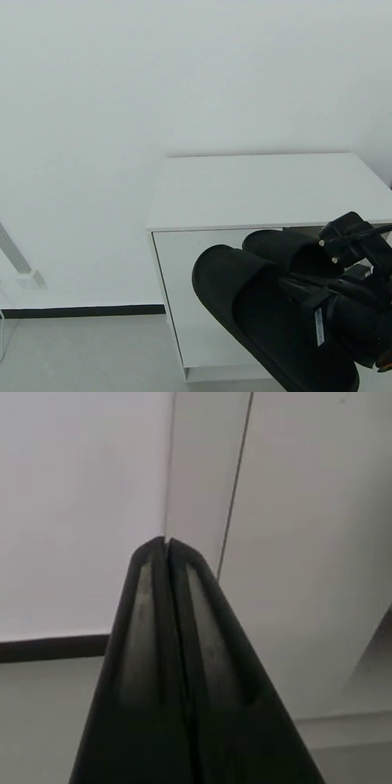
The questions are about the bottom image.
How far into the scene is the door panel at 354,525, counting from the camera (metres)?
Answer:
About 0.491 metres.
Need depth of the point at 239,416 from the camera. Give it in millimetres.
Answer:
About 376 millimetres.
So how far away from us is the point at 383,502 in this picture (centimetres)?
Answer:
About 47.8 centimetres.
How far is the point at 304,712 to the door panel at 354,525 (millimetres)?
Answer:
About 368 millimetres.
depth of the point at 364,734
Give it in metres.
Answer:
About 0.907 metres.
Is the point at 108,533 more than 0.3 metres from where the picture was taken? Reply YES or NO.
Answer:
YES.
